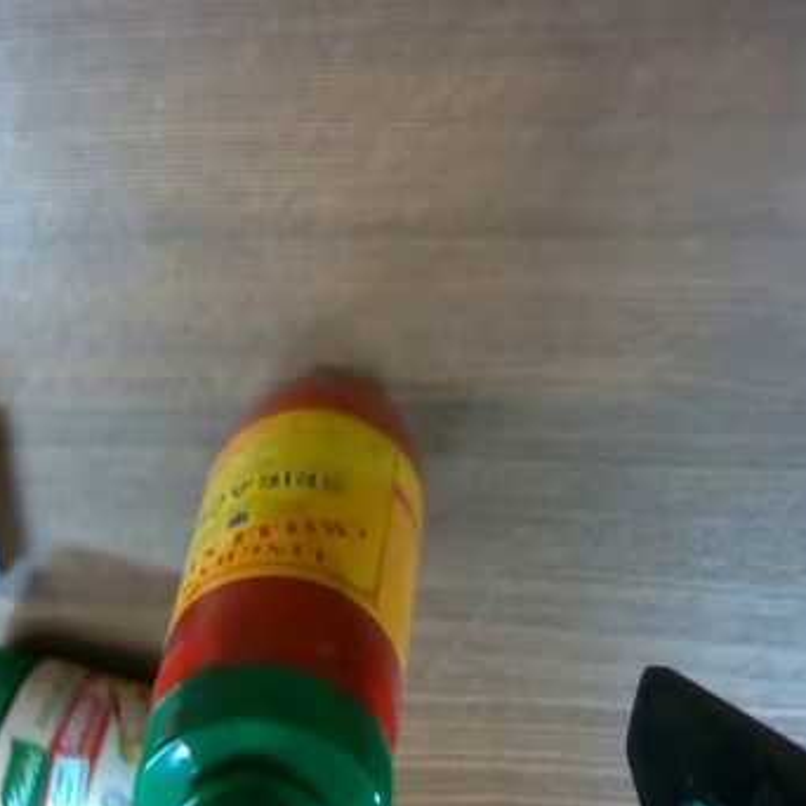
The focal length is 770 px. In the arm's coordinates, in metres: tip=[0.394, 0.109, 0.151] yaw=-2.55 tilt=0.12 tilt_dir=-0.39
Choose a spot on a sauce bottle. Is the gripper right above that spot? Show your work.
Sauce bottle: at (265, 774)
Where the gripper would land: (333, 466)
Gap right in the image ~ -0.007 m
Gap up in the image ~ -0.022 m
Image right, in the arm's axes = (cos(yaw), sin(yaw)) = (cos(-2.55), sin(-2.55)) = (-0.830, -0.558)
Image up, in the arm's axes = (-sin(yaw), cos(yaw)) = (0.558, -0.830)
Move = gap right * image right + gap up * image up = -0.007 * (-0.830, -0.558) + (-0.022) * (0.558, -0.830) = (-0.006, 0.022) m
Goal = tip + move = (0.394, 0.109) + (-0.006, 0.022) = (0.388, 0.131) m
Distance to move = sqrt((-0.006)**2 + 0.022**2) = 0.023 m
Lined up (within 0.02 m)? 0.023 >= 0.02, so no
